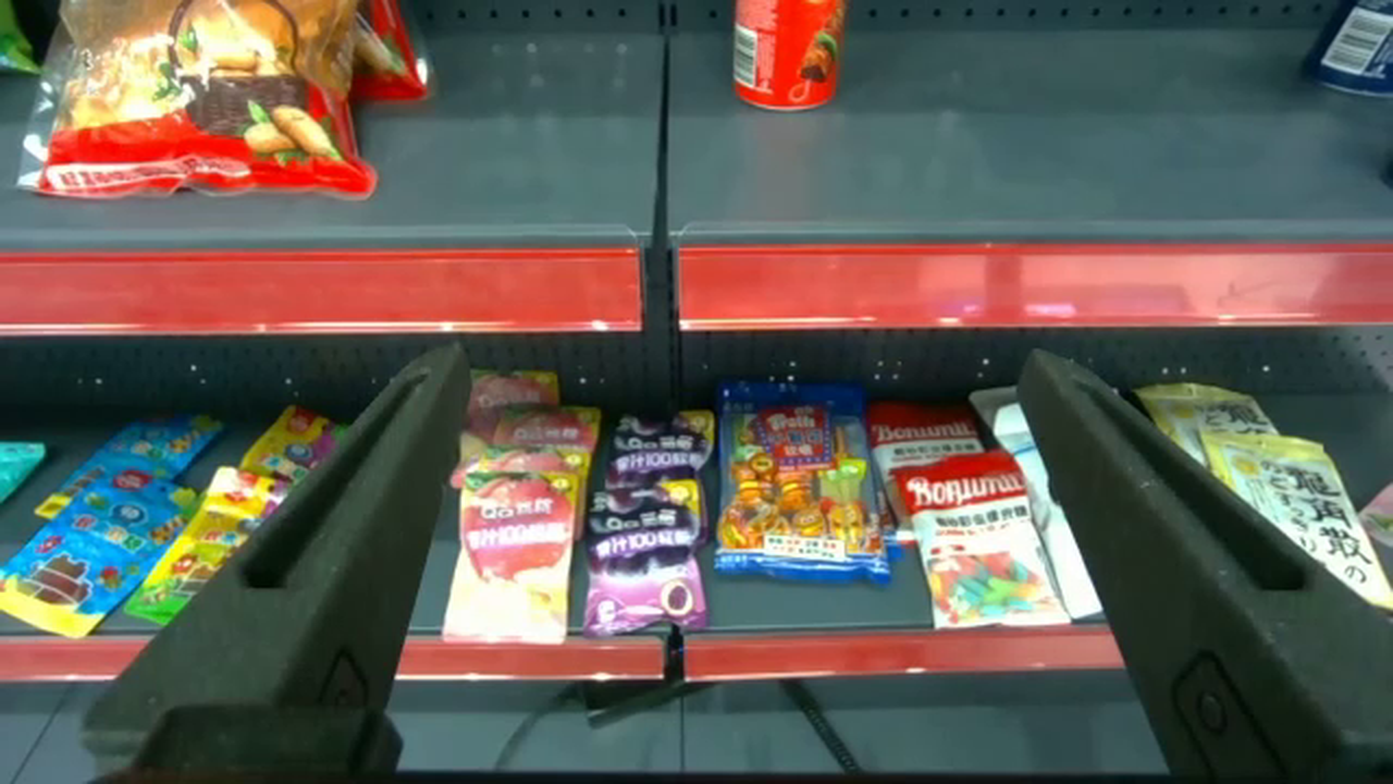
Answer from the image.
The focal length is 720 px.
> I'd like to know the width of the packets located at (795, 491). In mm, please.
It measures about 149 mm.
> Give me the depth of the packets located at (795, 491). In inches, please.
The packets located at (795, 491) sits about 26.9 in away.
